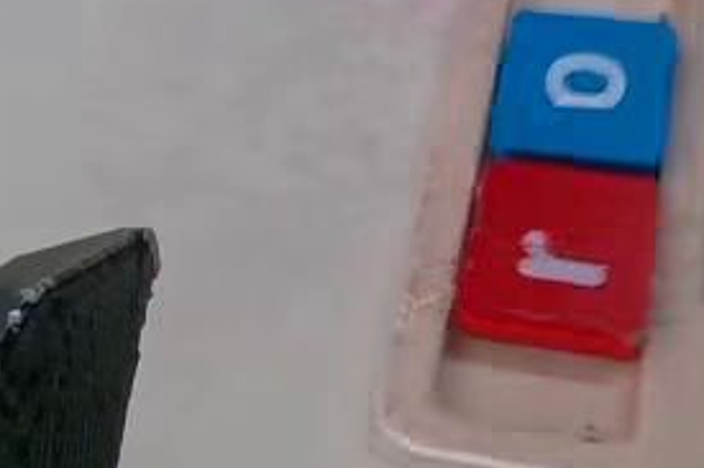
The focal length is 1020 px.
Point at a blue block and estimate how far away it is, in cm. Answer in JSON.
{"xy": [582, 95], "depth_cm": 18.2}
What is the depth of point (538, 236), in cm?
16.9
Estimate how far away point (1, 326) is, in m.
0.072
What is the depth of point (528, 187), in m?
0.173
